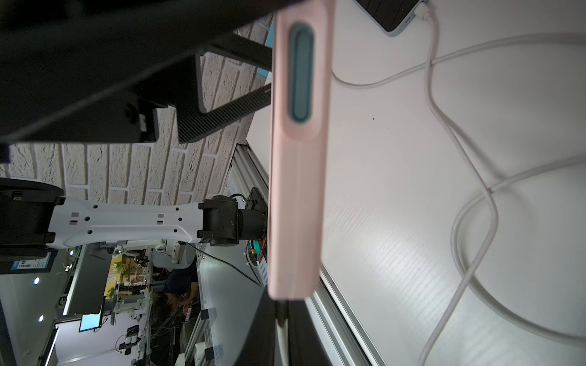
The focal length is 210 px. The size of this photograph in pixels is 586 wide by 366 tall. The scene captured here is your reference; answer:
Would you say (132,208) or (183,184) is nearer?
(132,208)

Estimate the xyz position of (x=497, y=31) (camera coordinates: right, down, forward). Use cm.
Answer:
(19.3, -12.5, 18.6)

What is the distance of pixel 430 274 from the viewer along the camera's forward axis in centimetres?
20.6

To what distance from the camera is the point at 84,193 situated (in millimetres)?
591

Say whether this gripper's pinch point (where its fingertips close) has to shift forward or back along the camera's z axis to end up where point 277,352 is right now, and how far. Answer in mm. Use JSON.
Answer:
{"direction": "back", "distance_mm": 26}

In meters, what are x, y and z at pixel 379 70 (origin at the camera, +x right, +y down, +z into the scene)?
(0.130, -0.139, 0.281)

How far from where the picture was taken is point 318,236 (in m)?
0.064

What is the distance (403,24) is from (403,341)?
34.4cm

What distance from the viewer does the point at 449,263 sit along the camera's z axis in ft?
0.640

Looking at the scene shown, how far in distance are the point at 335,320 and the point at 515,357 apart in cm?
18.0

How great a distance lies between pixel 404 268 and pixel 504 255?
8.3 centimetres

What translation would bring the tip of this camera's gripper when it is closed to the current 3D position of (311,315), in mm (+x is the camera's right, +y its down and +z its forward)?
(44, 154, 237)

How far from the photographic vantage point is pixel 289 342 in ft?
0.208

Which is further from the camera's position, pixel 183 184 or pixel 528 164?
pixel 183 184

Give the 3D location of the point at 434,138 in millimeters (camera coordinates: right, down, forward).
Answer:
(159, -40, 217)

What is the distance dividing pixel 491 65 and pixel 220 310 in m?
0.796

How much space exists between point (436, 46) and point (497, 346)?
0.268 meters

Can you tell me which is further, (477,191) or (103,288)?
(103,288)

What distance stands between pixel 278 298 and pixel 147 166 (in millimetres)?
692

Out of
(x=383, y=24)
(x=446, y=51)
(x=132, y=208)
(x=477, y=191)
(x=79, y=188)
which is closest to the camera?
(x=477, y=191)

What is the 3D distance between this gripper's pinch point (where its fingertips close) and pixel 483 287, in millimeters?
189

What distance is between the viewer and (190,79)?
0.379 ft

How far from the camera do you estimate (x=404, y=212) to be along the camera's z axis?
0.763 ft

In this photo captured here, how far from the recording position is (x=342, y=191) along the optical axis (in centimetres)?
31.1

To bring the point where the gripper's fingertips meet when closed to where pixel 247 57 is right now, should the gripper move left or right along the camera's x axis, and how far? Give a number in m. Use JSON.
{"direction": "left", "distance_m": 0.022}

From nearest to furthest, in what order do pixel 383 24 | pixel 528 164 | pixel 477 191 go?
pixel 528 164, pixel 477 191, pixel 383 24

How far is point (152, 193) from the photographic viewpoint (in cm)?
67.1
